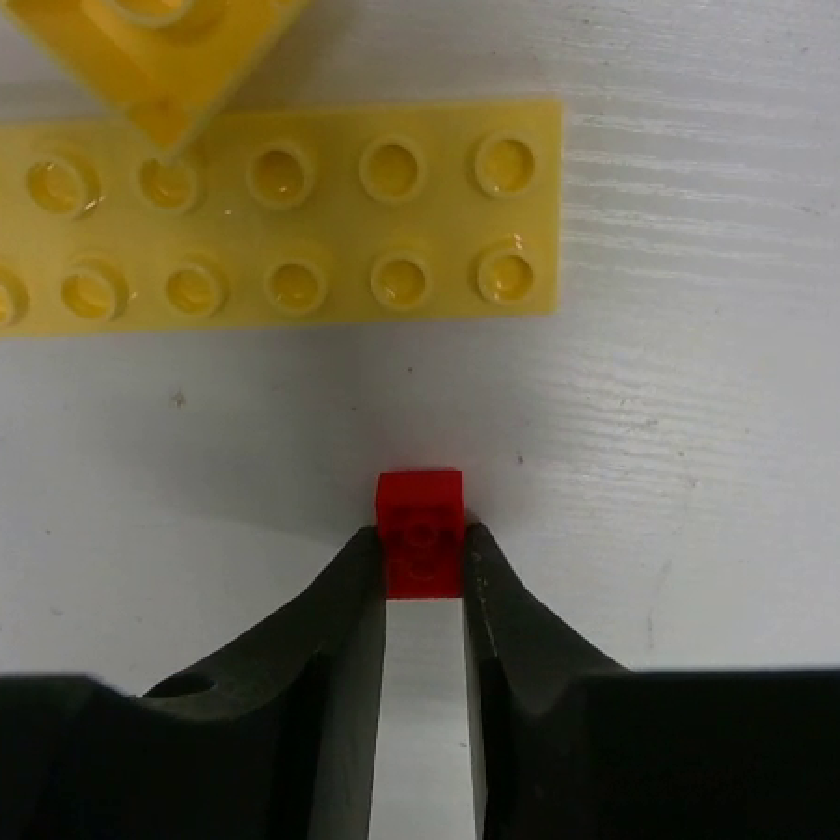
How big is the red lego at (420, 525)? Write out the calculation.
Real span ~ 2.5 cm
Edge pixels: (420, 472), (420, 598)
Span in pixels = 598 - 472 = 126 px
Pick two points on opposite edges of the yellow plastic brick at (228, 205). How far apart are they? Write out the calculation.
Real span ~ 3.0 cm
Edge pixels: (225, 117), (234, 325)
Span in pixels = sqrt((234 - 225)**2 + (325 - 117)**2) = 208 px
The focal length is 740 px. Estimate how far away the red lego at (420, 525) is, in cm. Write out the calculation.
Depth = focal length * real span / span in pixels = 740 * 2.5 / 126 = 14.7 cm
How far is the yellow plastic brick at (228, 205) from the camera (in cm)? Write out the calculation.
Depth = focal length * real span / span in pixels = 740 * 3.0 / 208 = 10.7 cm
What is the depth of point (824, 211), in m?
0.12
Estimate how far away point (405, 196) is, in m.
0.10
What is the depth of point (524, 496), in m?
0.14
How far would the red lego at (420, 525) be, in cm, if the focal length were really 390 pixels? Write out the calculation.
Depth = focal length * real span / span in pixels = 390 * 2.5 / 126 = 7.7 cm
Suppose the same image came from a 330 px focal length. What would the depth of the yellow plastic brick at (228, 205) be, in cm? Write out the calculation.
Depth = focal length * real span / span in pixels = 330 * 3.0 / 208 = 4.8 cm
